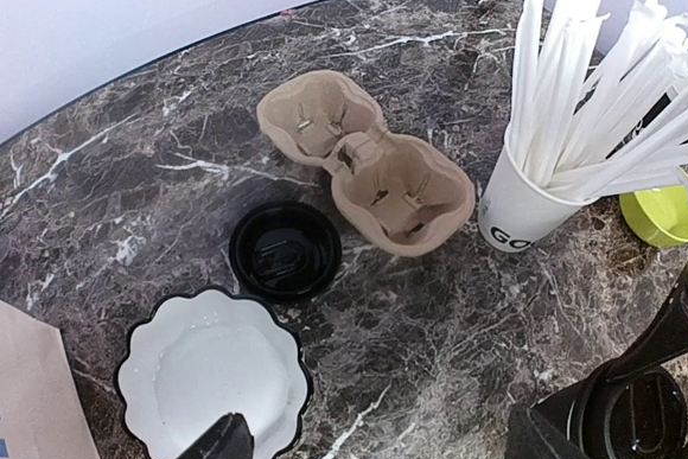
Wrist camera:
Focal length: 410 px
If a pointer moved straight across the picture from left to right, would it pass the black lid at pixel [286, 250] before the cup?
Yes
If the image were rotated by four quarter turns, would the white scalloped dish at pixel [215, 355] sit on the left or right?
Left
If a crop box centered on the black lid were slid until it was centered on the cup, would it slide left or right?
Right
If only the left half of the picture were blacked out, would the white scalloped dish at pixel [215, 355] be mostly blacked out too?
Yes
